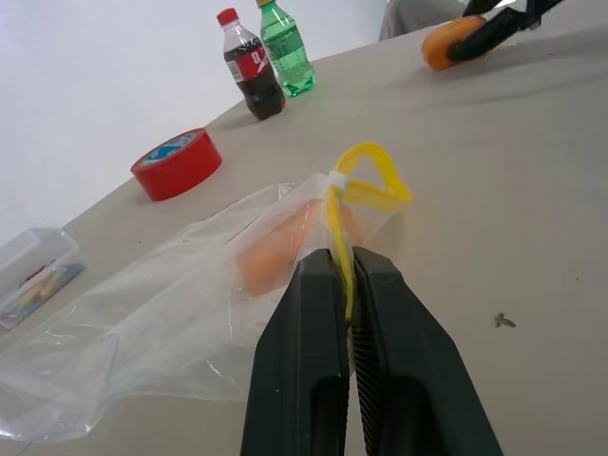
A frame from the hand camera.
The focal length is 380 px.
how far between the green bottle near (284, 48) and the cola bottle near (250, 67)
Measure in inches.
3.0 inches
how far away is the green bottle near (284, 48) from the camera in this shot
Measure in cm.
57.2 centimeters
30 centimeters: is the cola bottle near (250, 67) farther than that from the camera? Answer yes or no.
yes
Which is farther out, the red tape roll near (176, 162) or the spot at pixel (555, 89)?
the red tape roll near (176, 162)
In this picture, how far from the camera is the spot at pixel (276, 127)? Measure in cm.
53.1 centimeters
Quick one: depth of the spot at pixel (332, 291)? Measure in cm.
7.3 centimeters
